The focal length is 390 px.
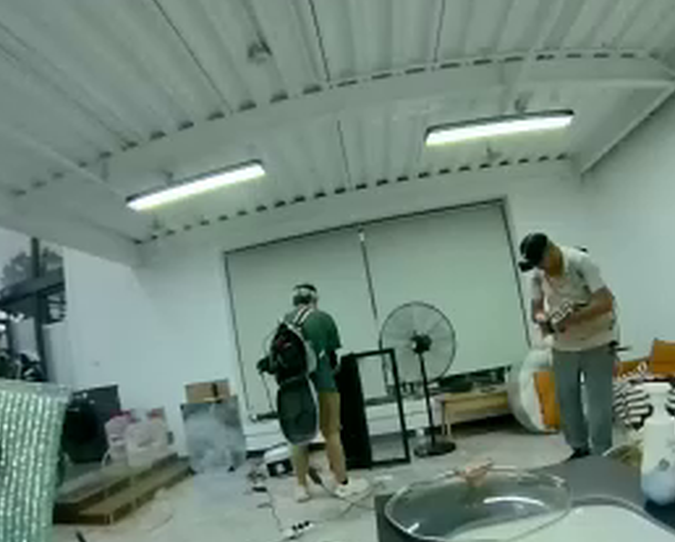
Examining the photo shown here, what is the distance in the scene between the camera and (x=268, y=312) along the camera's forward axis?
466.9 cm

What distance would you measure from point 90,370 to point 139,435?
4.778 feet

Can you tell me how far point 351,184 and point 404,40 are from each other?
2.176 meters

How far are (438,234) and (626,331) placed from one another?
235.8 centimetres

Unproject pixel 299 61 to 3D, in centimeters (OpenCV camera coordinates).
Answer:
(-22.8, -134.1, 244.3)

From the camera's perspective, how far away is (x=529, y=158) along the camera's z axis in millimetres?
4318

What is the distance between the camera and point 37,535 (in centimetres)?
16.4

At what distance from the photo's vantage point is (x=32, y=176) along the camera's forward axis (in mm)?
2809

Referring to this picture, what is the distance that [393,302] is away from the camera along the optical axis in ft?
14.783

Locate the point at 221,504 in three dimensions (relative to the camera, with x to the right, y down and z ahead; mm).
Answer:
(-930, 1823, 2677)

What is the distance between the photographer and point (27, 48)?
1.711 metres

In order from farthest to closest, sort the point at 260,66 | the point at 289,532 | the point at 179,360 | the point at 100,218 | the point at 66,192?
the point at 179,360
the point at 100,218
the point at 66,192
the point at 260,66
the point at 289,532

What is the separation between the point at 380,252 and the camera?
4626 mm

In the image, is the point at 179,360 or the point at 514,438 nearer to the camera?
the point at 514,438

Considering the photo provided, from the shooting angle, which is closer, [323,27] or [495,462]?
[323,27]

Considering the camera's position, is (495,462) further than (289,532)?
Yes

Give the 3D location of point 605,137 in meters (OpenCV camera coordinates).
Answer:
(2.685, -1.440, 3.608)

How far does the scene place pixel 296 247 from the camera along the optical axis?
4761 mm

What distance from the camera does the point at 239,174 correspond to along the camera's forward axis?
2.997m

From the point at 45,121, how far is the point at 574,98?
409.1 cm

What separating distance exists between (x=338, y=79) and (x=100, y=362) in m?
4.420

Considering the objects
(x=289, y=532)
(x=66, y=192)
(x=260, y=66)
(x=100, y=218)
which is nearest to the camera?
(x=289, y=532)

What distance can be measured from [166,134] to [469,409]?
12.335 ft
